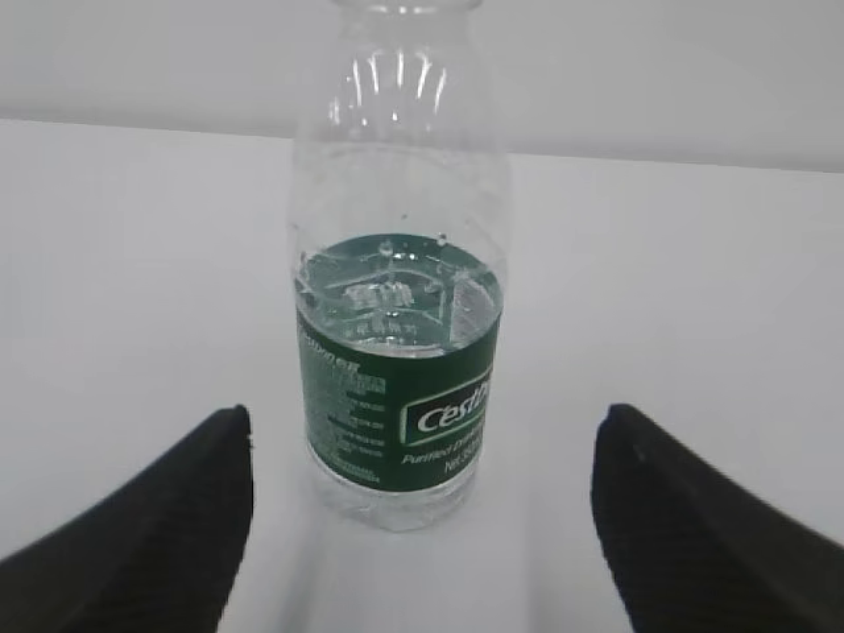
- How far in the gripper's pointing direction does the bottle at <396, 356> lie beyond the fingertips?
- about 3.9 centimeters
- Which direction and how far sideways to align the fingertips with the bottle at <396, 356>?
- left: 0.5 centimeters
